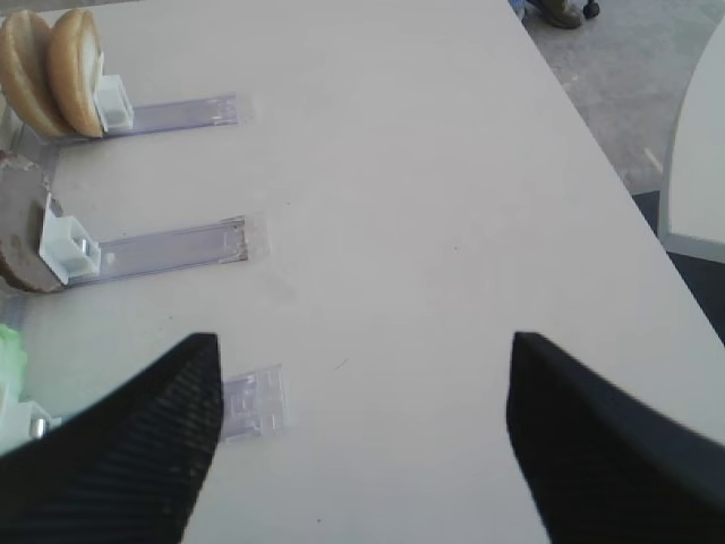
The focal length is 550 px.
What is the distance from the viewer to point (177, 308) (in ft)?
1.201

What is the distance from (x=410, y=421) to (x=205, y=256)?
7.20 inches

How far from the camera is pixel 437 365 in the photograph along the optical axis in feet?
1.107

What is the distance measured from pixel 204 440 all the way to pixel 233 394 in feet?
0.749

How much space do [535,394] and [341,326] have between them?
0.255 m

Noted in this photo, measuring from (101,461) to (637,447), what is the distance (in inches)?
2.75

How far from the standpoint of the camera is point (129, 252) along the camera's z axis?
39.4cm

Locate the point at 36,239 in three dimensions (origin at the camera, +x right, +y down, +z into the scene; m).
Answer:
(-0.202, -0.009, 0.343)

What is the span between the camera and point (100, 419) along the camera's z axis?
8.3 cm

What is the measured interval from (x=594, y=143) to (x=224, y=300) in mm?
314

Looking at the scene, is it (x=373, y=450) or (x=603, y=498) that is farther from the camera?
(x=373, y=450)

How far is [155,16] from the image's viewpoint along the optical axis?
57.9 centimetres

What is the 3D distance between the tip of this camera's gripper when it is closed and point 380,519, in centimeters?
19.9

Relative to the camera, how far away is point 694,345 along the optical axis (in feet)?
1.123

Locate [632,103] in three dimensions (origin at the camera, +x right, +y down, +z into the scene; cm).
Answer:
(76.9, -43.5, 160.7)

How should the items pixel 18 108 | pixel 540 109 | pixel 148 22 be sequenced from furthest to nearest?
pixel 148 22, pixel 540 109, pixel 18 108

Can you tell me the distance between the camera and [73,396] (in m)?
0.332

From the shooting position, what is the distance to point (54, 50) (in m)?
0.397

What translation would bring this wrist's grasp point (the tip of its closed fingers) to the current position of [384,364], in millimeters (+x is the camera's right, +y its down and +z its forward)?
(12, 42, 216)

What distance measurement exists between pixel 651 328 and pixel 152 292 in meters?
0.325

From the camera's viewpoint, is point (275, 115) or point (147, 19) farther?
point (147, 19)

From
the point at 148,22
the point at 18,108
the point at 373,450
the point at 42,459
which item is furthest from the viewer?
the point at 148,22

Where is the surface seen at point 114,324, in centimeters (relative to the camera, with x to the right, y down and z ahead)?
(-16.2, 4.5, 36.0)

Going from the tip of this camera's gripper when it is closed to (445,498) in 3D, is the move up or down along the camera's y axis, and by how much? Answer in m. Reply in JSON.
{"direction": "down", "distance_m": 0.103}

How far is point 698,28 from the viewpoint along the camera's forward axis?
6.052 feet

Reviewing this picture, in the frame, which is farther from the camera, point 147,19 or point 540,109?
point 147,19

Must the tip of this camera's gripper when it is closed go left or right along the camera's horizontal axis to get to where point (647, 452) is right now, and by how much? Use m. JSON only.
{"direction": "right", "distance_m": 0.037}
